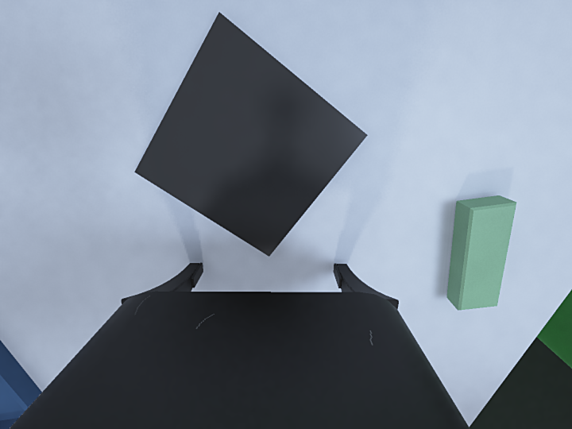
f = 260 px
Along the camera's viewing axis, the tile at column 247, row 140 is 13.9 centimeters out.
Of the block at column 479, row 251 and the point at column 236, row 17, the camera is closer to the point at column 236, row 17.
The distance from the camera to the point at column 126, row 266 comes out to 17.0 centimeters.
